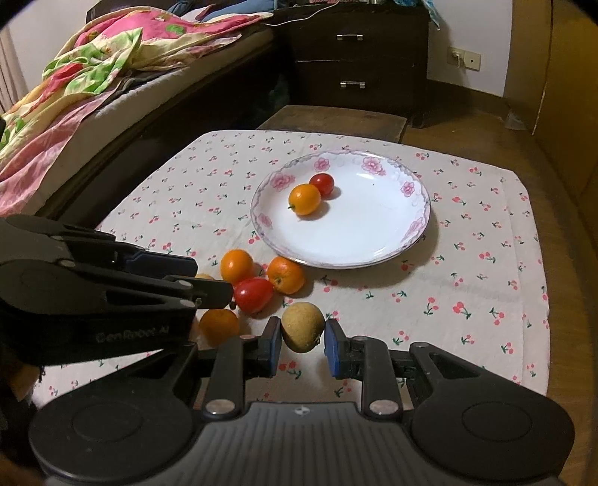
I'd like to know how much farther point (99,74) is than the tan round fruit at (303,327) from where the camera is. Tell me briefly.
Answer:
by 216 mm
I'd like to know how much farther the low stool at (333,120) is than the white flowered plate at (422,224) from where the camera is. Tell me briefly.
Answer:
by 257 mm
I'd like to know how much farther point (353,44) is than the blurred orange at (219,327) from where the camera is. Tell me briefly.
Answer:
by 551 mm
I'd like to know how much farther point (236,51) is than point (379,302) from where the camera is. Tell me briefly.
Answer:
by 403 mm
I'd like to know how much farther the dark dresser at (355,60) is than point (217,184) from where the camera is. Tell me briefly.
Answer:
by 431 mm
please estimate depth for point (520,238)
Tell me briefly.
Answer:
Roughly 247 mm.
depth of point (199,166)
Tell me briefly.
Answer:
About 422 mm.
